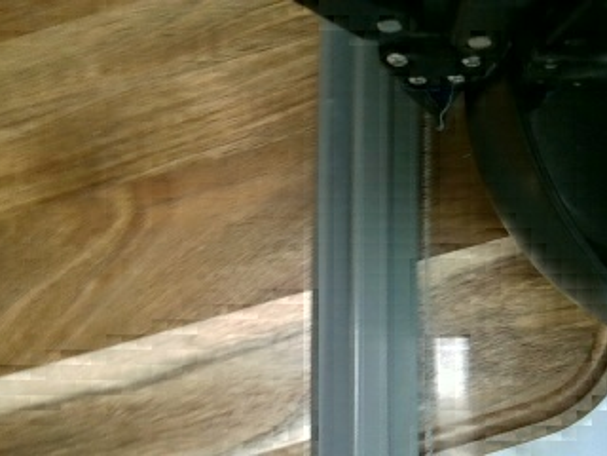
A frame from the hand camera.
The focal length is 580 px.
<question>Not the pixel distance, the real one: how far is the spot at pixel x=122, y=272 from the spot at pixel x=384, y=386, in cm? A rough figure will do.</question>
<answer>14 cm.</answer>
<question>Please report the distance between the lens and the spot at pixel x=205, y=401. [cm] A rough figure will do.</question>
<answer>27 cm.</answer>
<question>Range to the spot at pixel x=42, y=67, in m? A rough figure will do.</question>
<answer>0.30 m.</answer>
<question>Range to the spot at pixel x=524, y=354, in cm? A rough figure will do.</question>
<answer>25 cm.</answer>
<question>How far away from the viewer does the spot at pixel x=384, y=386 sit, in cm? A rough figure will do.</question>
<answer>20 cm.</answer>
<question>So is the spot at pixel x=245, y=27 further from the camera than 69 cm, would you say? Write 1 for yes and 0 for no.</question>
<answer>0</answer>
